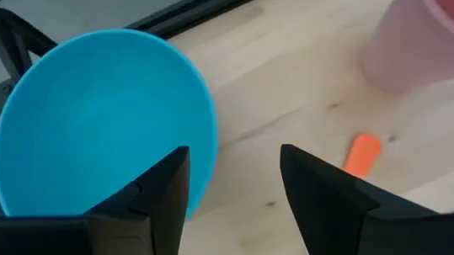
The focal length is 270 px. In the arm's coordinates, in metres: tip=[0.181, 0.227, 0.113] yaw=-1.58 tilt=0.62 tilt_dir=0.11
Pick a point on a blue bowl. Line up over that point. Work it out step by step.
Blue bowl: at (104, 120)
Spot straight below the gripper: (233, 168)
Offset right in the picture: about -0.110 m
Offset up in the picture: about 0.041 m
Picture right, in the arm's axes = (cos(yaw), sin(yaw)) = (cos(-1.58), sin(-1.58)) = (-0.009, -1.000)
Picture up, in the arm's axes = (-sin(yaw), cos(yaw)) = (1.000, -0.009)
Move = offset right * picture right + offset up * picture up = -0.110 * (-0.009, -1.000) + 0.041 * (1.000, -0.009) = (0.042, 0.110) m
Target = tip + move = (0.181, 0.227) + (0.042, 0.110) = (0.223, 0.337) m
Distance to move = sqrt(0.042^2 + 0.110^2) = 0.118 m
Lined up to begin with (within 0.02 m)? 0.118 >= 0.02, so no
